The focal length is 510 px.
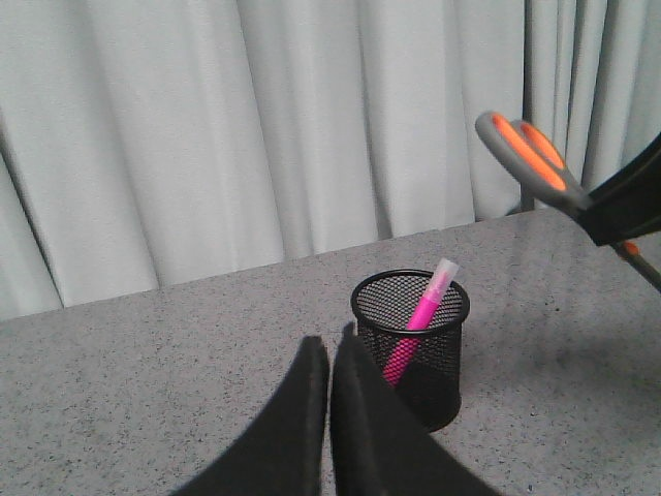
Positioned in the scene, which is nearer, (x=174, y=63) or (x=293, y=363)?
(x=293, y=363)

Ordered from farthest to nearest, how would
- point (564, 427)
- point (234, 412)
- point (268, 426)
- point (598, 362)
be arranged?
1. point (598, 362)
2. point (234, 412)
3. point (564, 427)
4. point (268, 426)

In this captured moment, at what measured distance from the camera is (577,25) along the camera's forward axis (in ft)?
2.290

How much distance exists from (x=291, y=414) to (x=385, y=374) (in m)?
0.310

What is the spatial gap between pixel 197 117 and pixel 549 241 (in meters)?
0.473

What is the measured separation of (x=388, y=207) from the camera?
27.73 inches

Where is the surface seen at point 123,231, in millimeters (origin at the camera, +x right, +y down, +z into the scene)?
(-237, 5, 584)

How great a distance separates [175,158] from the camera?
23.50 inches

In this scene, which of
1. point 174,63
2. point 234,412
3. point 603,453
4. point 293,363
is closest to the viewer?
point 293,363

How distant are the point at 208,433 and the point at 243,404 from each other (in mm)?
38

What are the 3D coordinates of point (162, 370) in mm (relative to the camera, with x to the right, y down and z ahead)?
(-159, 135, 482)

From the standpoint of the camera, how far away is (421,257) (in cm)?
65.7

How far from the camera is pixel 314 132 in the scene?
60.5cm

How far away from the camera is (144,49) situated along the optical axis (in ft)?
1.796

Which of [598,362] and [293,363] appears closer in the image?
[293,363]

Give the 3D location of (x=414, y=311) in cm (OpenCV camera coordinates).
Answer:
(6.6, 6.7, 40.5)

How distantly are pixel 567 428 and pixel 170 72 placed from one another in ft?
1.658

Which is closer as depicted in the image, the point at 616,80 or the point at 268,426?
the point at 268,426

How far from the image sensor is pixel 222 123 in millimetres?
555

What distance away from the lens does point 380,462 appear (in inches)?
2.64

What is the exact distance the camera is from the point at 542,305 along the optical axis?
1.779 ft

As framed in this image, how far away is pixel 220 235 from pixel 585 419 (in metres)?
0.429

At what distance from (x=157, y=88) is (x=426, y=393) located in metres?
0.422
